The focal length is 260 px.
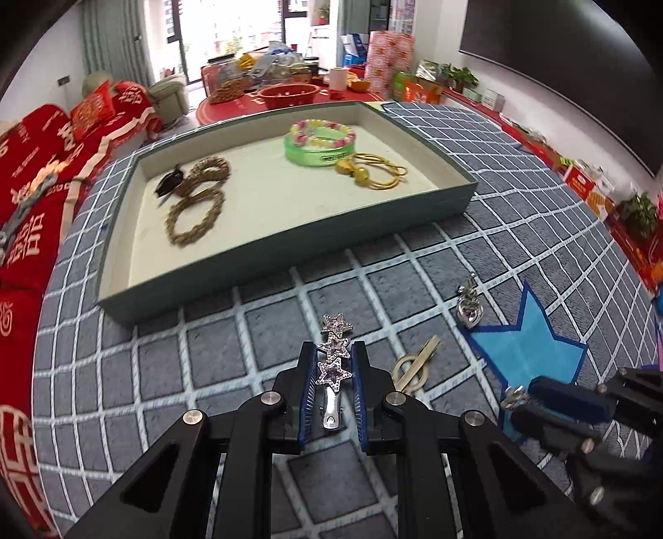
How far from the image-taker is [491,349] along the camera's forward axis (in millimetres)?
133

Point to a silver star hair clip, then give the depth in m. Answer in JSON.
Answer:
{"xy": [335, 354], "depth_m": 0.125}

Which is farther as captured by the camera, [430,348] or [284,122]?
[284,122]

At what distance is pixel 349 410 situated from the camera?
0.115m

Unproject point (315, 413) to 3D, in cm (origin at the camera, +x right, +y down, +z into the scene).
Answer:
(-0.9, 6.4, 11.4)

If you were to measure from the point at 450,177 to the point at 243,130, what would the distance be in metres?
0.232

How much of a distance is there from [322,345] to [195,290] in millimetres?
81

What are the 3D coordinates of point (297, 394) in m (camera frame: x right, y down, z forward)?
(-0.013, 0.039, 0.083)

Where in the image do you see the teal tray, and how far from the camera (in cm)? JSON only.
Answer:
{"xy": [289, 249], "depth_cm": 14.6}

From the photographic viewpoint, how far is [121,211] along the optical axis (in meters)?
0.159

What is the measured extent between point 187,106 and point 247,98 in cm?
160.7

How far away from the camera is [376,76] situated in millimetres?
1802

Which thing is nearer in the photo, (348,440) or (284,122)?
(348,440)

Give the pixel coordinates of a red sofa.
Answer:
(37, 158)

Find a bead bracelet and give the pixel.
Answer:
[318,144]

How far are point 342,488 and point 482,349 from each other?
0.364 ft

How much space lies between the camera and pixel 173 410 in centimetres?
10.7

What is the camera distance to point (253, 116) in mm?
241

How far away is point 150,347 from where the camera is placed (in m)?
0.126

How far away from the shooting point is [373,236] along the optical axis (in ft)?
0.566

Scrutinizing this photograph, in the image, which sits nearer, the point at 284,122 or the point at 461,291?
the point at 461,291

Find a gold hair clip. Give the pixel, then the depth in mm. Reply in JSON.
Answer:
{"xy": [414, 365], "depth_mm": 124}

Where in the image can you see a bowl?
[289,93]
